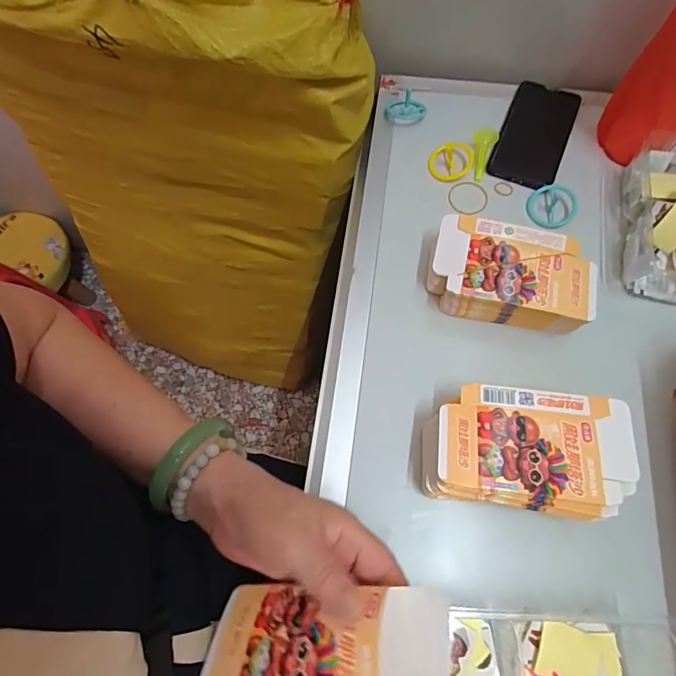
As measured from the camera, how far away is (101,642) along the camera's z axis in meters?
0.194

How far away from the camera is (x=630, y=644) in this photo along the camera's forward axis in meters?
0.329

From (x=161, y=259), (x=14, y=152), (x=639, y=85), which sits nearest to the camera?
(x=639, y=85)

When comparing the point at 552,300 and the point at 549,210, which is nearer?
the point at 552,300

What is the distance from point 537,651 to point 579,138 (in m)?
0.532

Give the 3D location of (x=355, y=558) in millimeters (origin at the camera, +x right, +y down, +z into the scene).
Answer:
(11, 141, 275)

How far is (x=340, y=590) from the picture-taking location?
0.241m

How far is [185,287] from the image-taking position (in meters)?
0.826

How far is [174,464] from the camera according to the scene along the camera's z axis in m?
0.298

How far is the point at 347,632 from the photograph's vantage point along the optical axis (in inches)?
9.48

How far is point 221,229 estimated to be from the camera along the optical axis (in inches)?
26.44

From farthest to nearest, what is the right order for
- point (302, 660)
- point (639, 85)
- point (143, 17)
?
1. point (639, 85)
2. point (143, 17)
3. point (302, 660)

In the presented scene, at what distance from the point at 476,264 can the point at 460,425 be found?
155 mm

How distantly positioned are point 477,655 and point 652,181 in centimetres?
48.6

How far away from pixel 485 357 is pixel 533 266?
125 mm

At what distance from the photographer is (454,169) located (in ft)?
1.651

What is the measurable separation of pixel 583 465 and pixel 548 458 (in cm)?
2.5

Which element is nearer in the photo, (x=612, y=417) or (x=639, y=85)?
(x=612, y=417)

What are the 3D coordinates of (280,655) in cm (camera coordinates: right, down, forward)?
(-3.3, 18.6, 25.2)

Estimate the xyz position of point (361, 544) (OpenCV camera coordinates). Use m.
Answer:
(0.015, 0.133, 0.278)

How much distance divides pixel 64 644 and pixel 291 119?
0.482 meters

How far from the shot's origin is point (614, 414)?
33.9 centimetres

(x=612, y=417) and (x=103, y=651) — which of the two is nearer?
(x=103, y=651)
